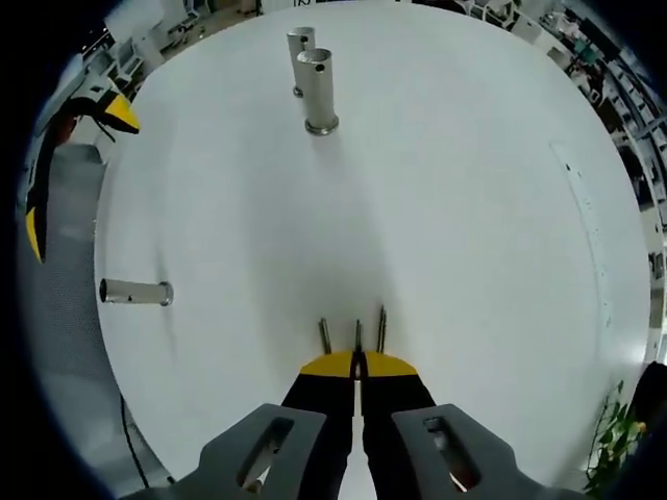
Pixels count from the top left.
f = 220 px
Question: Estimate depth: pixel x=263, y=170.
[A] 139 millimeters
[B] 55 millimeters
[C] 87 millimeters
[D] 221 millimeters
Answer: [A] 139 millimeters

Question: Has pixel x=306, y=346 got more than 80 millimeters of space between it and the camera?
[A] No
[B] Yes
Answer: [B] Yes

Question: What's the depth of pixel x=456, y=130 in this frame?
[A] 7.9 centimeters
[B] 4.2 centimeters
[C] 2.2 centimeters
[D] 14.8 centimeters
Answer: [D] 14.8 centimeters

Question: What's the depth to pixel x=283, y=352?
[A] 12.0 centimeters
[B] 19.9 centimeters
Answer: [A] 12.0 centimeters

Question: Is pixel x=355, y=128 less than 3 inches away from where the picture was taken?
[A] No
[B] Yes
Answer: [A] No

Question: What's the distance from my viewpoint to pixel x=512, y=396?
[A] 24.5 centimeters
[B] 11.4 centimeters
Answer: [B] 11.4 centimeters

